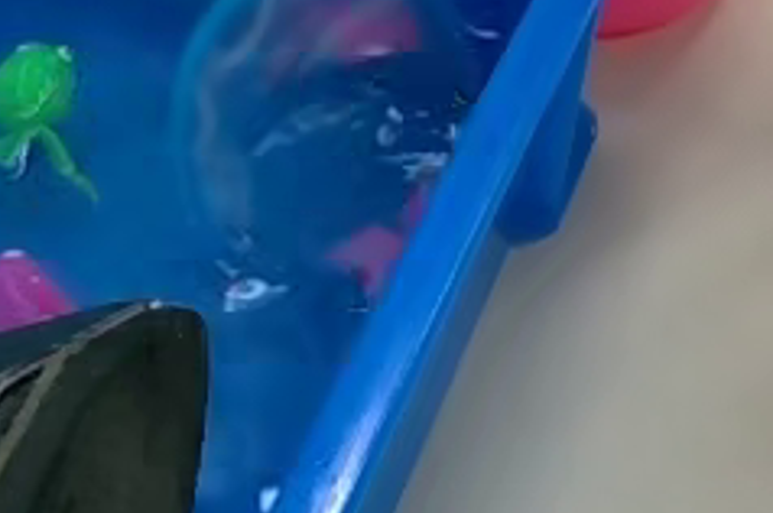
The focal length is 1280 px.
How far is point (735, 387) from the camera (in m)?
0.285
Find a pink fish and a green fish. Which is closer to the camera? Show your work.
Pink fish: at (14, 293), depth: about 23.3 cm
Green fish: at (27, 92), depth: about 26.2 cm
Depths: 23.3 < 26.2
Closer: pink fish
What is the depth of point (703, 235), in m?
0.308
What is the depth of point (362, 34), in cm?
26.4
